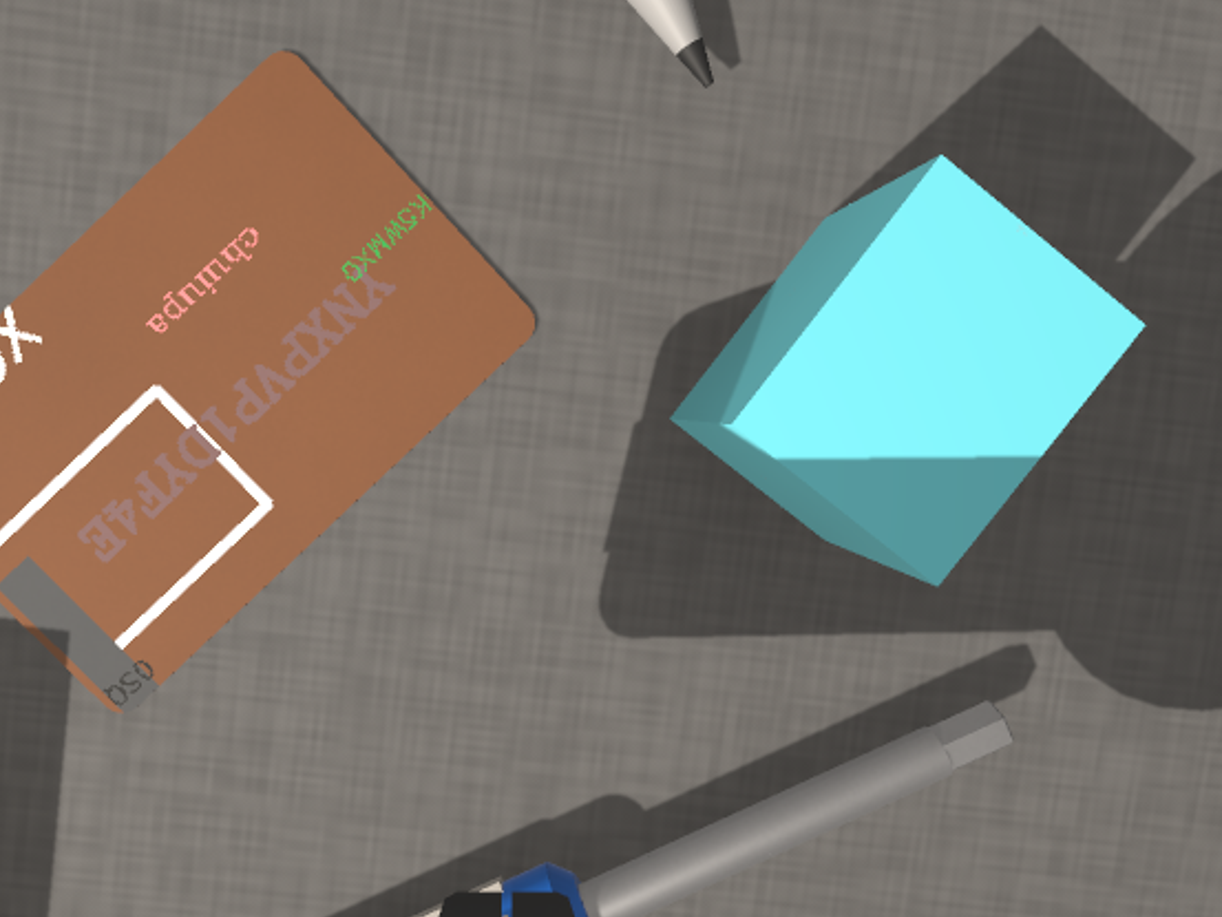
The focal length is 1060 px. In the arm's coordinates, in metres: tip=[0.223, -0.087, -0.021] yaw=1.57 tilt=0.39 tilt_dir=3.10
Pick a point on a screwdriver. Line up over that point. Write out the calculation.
Screwdriver: at (624, 893)
Where the gripper would land: (502, 774)
Offset right in the image ≈ 0.017 m
Offset up in the image ≈ -0.013 m
Image right, in the arm's axes = (cos(yaw), sin(yaw)) = (cos(1.57), sin(1.57)) = (0.001, 1.000)
Image up, in the arm's axes = (-sin(yaw), cos(yaw)) = (-1.000, 0.001)
Move = offset right × image right + offset up × image up = 0.017 × (0.001, 1.000) + (-0.013) × (-1.000, 0.001) = (0.013, 0.017) m
Target = tip + move = (0.223, -0.087) + (0.013, 0.017) = (0.236, -0.070) m
Distance to move = √(0.013² + 0.017²) = 0.021 m
Lined up already (within 0.02 m)? 0.021 ≥ 0.02, so no
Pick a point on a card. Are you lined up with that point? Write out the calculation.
Card: at (199, 385)
Where the gripper would land: (502, 774)
Offset right in the image ≈ -0.044 m
Offset up in the image ≈ 0.059 m
Image right, in the arm's axes = (cos(yaw), sin(yaw)) = (cos(1.57), sin(1.57)) = (0.001, 1.000)
Image up, in the arm's axes = (-sin(yaw), cos(yaw)) = (-1.000, 0.001)
Move = offset right × image right + offset up × image up = -0.044 × (0.001, 1.000) + 0.059 × (-1.000, 0.001) = (-0.059, -0.044) m
Target = tip + move = (0.223, -0.087) + (-0.059, -0.044) = (0.164, -0.131) m
Distance to move = √((-0.059)² + (-0.044)²) = 0.074 m
Lined up (within 0.02 m)? 0.074 ≥ 0.02, so no
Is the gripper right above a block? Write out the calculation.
Block: at (909, 370)
Where the gripper would land: (502, 774)
Offset right in the image ≈ 0.045 m
Offset up in the image ≈ 0.061 m
Image right, in the arm's axes = (cos(yaw), sin(yaw)) = (cos(1.57), sin(1.57)) = (0.001, 1.000)
Image up, in the arm's axes = (-sin(yaw), cos(yaw)) = (-1.000, 0.001)
Move = offset right × image right + offset up × image up = 0.045 × (0.001, 1.000) + 0.061 × (-1.000, 0.001) = (-0.061, 0.045) m
Target = tip + move = (0.223, -0.087) + (-0.061, 0.045) = (0.162, -0.042) m
Distance to move = √((-0.061)² + 0.045²) = 0.076 m
Lined up (within 0.02 m)? 0.076 ≥ 0.02, so no
